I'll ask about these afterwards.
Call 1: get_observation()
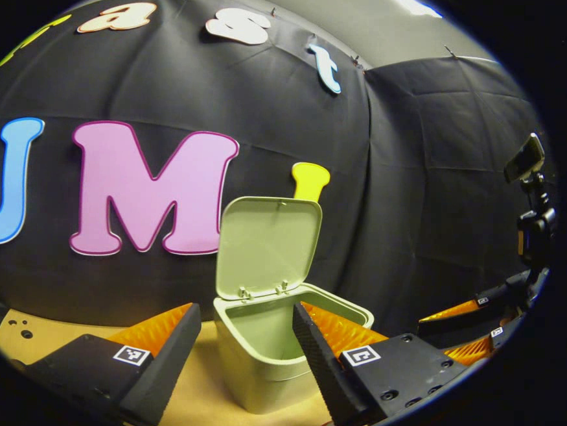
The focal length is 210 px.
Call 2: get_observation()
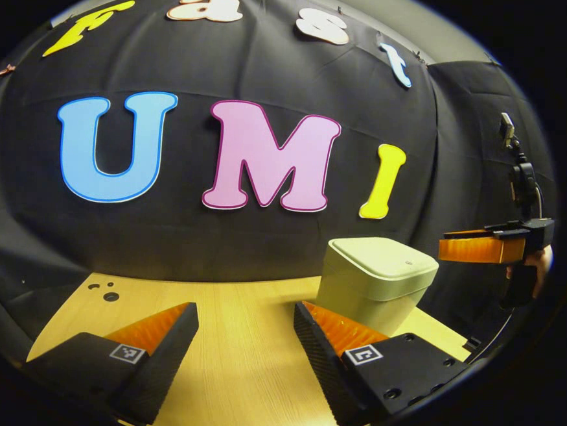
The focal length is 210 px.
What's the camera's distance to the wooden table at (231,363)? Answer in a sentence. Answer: That's 31.9 centimeters.
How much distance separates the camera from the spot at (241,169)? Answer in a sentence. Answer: The depth is 49.2 centimeters.
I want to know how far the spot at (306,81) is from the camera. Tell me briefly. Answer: Close to 47.0 centimeters.
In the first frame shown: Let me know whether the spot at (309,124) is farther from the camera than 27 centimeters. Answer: yes
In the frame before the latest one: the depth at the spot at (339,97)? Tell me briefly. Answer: Approximately 73.8 centimeters.
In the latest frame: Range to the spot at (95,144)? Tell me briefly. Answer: 29.3 centimeters.
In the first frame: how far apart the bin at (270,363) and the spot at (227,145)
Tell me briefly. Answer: Looks like 47.1 centimeters.
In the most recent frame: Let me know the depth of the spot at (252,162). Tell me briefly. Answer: Around 49.7 centimeters.
